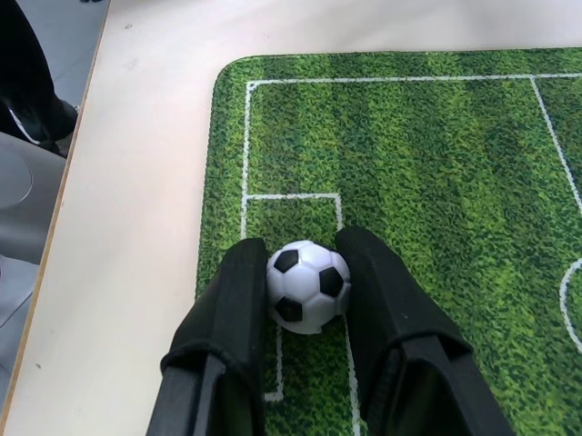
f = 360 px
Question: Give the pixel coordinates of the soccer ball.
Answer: (308, 285)

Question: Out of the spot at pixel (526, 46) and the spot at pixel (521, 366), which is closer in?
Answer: spot at pixel (521, 366)

